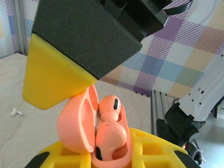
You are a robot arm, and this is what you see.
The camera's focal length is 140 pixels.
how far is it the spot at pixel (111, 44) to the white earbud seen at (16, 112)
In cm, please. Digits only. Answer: 44.4
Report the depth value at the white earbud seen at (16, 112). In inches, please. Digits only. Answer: 15.7
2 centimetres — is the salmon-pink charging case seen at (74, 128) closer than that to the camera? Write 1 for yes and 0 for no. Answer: 0
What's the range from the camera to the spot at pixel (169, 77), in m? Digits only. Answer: 0.661
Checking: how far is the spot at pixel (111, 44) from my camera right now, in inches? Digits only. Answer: 2.6
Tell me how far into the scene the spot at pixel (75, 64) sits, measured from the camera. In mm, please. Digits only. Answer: 61
